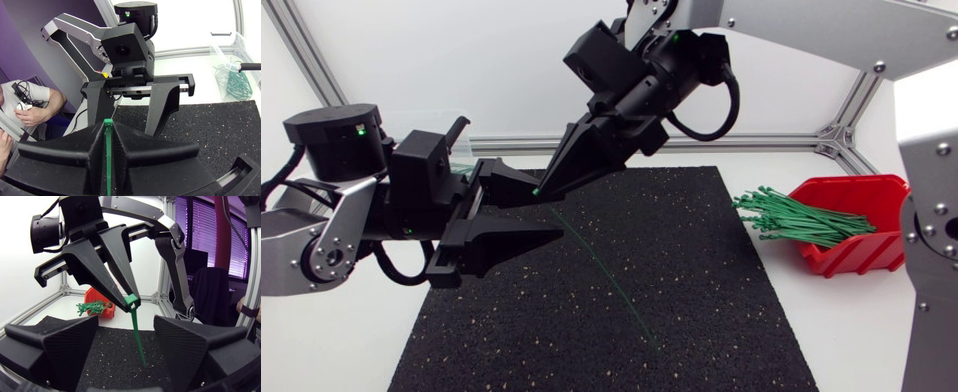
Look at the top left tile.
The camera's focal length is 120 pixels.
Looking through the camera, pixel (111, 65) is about 83.1 centimetres away.
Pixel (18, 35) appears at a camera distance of 72.6 centimetres.
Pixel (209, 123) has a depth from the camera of 32.8 centimetres.
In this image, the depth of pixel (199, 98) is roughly 41.8 centimetres.
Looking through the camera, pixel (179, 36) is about 58.8 centimetres away.
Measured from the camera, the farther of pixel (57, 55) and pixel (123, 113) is pixel (57, 55).
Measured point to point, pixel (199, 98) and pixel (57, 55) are 142.0 centimetres apart.
